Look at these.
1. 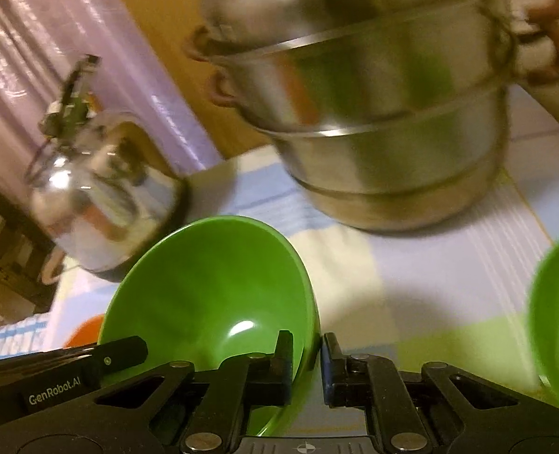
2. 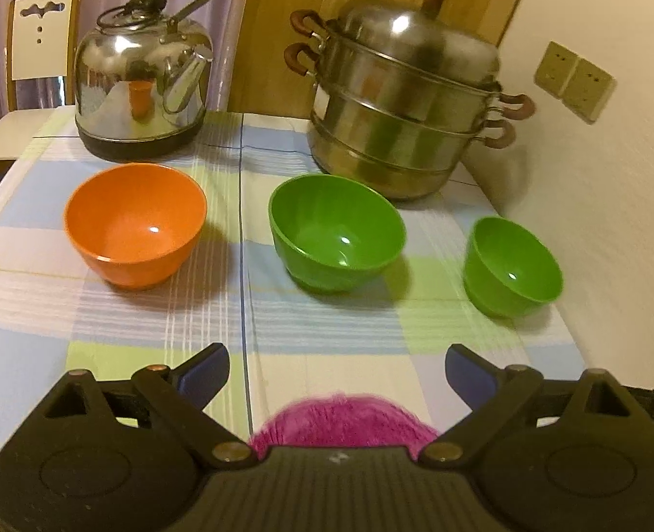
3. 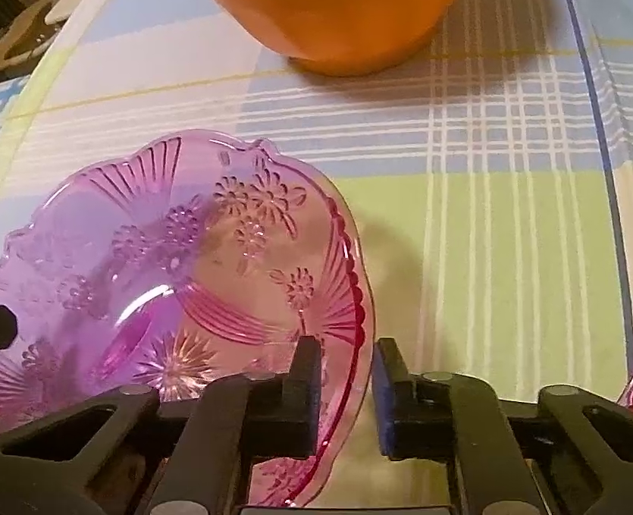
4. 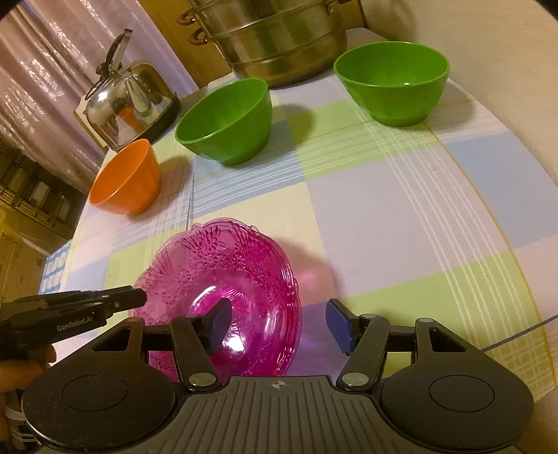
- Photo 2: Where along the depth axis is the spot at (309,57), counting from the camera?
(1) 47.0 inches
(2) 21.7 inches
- 2
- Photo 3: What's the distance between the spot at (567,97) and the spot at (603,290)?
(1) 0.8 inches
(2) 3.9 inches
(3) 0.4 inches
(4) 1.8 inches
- 2
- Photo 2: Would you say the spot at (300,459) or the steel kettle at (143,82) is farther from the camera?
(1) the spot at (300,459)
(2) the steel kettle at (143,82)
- 2
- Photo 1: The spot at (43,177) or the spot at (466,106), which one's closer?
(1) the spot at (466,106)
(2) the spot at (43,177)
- 1
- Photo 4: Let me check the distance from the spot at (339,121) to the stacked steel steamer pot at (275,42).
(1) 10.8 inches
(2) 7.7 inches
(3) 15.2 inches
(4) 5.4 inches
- 2
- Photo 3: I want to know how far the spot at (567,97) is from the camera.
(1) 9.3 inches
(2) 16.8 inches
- 1
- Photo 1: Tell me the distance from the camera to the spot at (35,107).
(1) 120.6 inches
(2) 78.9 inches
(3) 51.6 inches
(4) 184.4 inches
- 3
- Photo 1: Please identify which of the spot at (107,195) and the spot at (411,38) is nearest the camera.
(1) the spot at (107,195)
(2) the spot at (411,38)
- 2
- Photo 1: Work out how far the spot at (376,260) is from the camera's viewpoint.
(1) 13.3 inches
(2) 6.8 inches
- 1
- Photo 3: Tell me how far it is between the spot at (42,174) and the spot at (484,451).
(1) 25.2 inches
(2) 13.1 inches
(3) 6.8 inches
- 2
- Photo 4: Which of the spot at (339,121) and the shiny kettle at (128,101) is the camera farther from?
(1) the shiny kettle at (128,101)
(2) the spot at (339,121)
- 1
